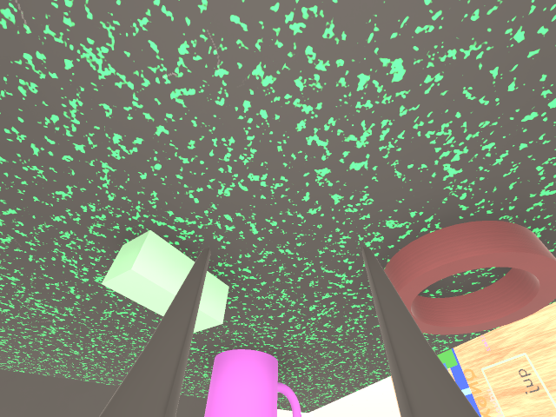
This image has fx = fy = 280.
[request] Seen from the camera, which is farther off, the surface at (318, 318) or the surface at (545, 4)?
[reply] The surface at (318, 318), it's more distant.
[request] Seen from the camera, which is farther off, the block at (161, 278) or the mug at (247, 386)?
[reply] The mug, it's more distant.
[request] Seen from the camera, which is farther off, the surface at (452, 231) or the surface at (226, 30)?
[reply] The surface at (452, 231), it's more distant.
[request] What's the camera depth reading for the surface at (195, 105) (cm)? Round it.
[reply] Roughly 13 centimetres.
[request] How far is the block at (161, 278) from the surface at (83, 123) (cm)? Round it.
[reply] About 10 centimetres, straight-line.
